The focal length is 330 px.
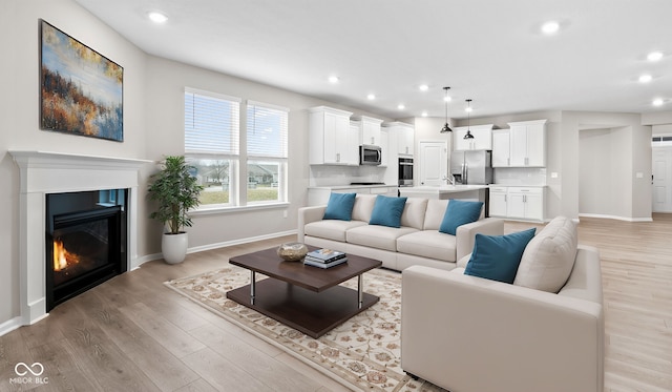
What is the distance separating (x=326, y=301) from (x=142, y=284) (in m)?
1.95

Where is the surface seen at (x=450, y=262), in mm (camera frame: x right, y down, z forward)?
(1127, 648, 3262)

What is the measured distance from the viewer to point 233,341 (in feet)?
7.41

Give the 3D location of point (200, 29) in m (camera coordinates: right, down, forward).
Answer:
(-1.45, -1.76, 3.54)

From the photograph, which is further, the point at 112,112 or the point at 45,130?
the point at 112,112

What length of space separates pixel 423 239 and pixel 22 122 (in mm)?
3588

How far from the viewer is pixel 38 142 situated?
265 cm

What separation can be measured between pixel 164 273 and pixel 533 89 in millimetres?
6454

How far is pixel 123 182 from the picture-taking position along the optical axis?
3643mm

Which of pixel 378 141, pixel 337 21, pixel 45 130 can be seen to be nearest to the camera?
pixel 45 130

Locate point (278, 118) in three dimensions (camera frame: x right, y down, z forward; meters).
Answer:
(-1.01, -1.38, 5.89)

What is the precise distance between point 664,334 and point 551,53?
129 inches

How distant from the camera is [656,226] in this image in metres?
7.23

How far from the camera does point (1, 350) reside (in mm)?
2098

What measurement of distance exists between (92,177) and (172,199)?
0.94 metres

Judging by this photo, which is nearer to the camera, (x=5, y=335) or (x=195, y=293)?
(x=5, y=335)

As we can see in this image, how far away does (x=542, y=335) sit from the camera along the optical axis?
52.9 inches

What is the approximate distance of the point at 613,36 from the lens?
3.61 meters

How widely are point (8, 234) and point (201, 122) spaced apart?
2791mm

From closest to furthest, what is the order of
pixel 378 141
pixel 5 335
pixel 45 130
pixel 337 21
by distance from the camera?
pixel 5 335 < pixel 45 130 < pixel 337 21 < pixel 378 141

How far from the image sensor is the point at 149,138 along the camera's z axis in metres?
4.29

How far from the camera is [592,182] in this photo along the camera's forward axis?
8.92 m

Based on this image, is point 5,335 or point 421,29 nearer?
point 5,335
